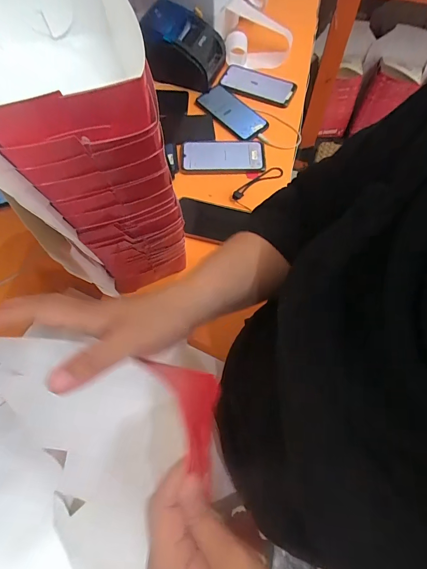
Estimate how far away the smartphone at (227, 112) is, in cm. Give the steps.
Edges: (204, 93), (258, 135)
True span across the line of sight ≈ 15.1 cm
Apparent span = √((258 - 204)² + (135 - 93)²) = 68 px
Focal length ≈ 330 px
Distance from the camera = focal length · true span / apparent span = 330 · 15.1 / 68 = 73.3 cm
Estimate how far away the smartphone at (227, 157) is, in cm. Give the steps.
Edges: (181, 158), (264, 156)
True span across the line of sight ≈ 17.1 cm
Apparent span = √((264 - 181)² + (158 - 156)²) = 83 px
Distance from the camera = focal length · true span / apparent span = 330 · 17.1 / 83 = 68.0 cm
